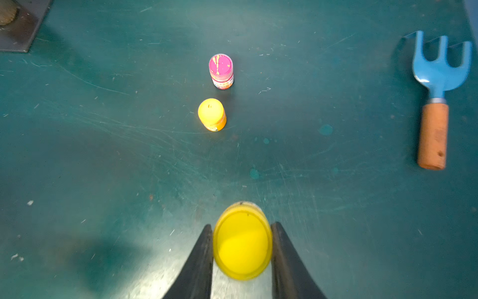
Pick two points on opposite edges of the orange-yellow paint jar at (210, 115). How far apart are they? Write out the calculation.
True span ≈ 3.4 cm
Opposite edges: (200, 121), (223, 109)
Span in the image = √((223 - 200)² + (121 - 109)²) = 26 px
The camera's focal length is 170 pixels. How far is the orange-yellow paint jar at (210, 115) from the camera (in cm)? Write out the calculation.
Depth = focal length · true span / span in the image = 170 · 3.4 / 26 = 22.2 cm
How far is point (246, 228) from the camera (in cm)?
8.8
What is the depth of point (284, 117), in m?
0.252
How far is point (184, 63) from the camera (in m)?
0.281
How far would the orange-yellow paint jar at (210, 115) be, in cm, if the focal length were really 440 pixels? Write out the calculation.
Depth = focal length · true span / span in the image = 440 · 3.4 / 26 = 57.5 cm
